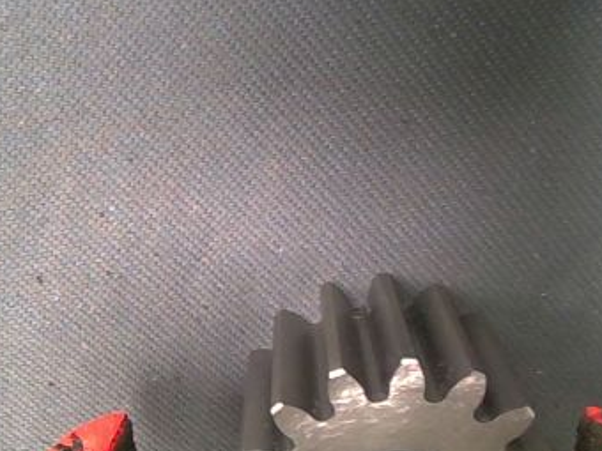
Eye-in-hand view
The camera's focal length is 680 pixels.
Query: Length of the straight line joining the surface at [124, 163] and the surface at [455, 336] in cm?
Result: 5 cm
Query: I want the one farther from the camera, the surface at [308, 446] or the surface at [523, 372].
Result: the surface at [523, 372]
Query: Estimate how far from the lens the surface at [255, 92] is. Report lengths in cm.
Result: 10 cm
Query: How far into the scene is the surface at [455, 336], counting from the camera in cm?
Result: 9 cm
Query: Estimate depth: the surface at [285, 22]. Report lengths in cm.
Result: 9 cm
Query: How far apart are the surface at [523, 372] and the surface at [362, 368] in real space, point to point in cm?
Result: 4 cm
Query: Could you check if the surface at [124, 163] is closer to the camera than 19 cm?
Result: yes
